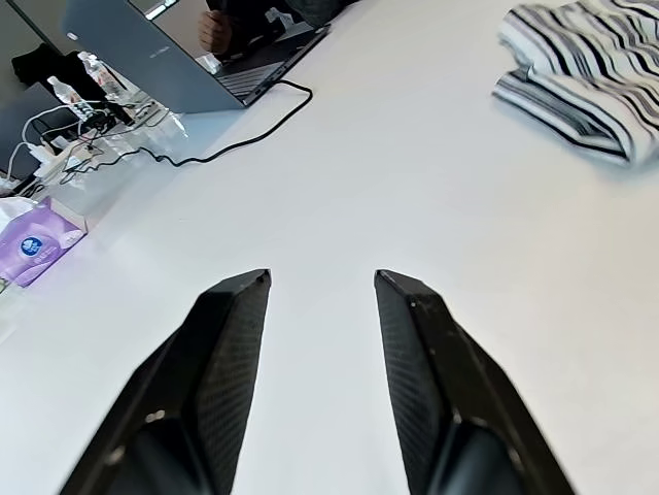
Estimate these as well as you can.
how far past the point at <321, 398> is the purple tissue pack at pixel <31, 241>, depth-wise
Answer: 27.8 cm
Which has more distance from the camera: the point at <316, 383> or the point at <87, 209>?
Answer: the point at <87, 209>
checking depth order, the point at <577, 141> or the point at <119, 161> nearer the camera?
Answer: the point at <577, 141>
